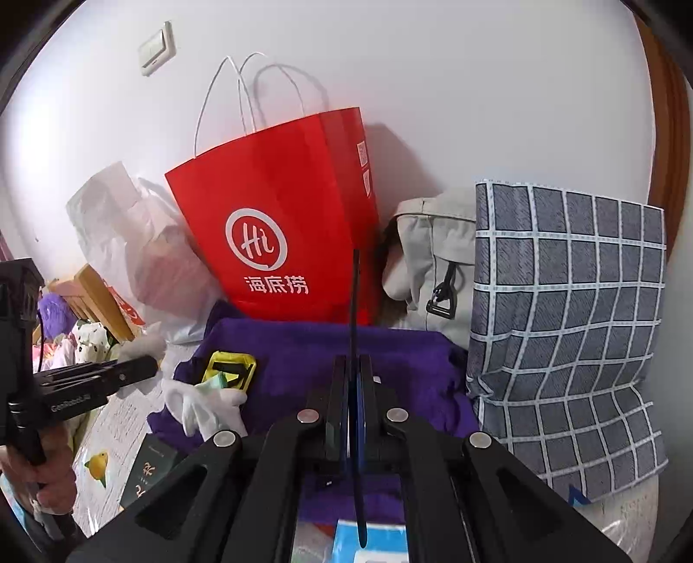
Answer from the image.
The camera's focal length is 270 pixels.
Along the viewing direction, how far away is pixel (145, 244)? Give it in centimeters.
It's 30.0 cm away.
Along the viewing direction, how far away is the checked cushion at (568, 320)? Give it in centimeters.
It's 18.4 cm away.
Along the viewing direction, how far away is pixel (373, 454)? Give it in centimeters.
It's 6.0 cm away.
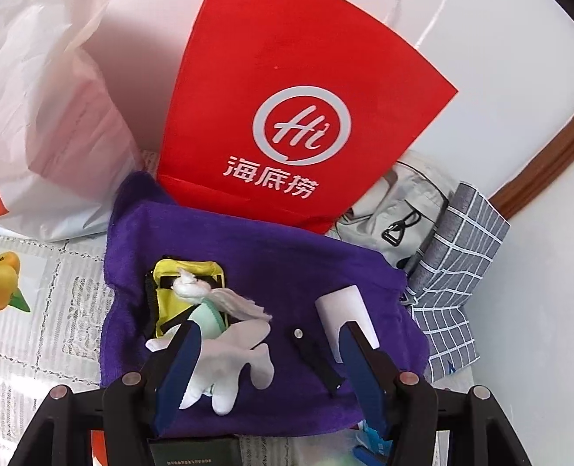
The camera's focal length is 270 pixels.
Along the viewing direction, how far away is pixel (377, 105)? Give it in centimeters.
It's 20.6 cm away.
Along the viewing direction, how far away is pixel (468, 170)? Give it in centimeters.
It's 46.7 cm away.
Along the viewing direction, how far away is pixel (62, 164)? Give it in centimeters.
It's 13.2 cm away.
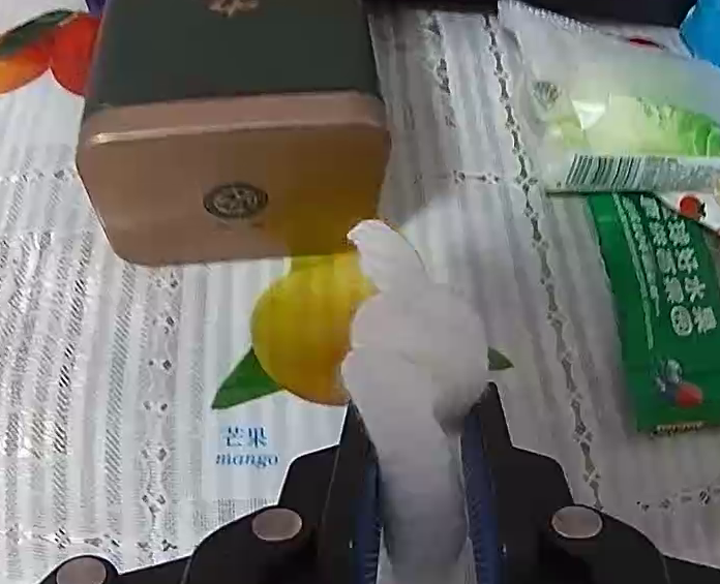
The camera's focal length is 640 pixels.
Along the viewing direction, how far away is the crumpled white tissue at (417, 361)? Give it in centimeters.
It's 11.5 cm away.
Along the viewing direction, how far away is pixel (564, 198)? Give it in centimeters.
It's 22.0 cm away.
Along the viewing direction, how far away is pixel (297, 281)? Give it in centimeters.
It's 19.7 cm away.
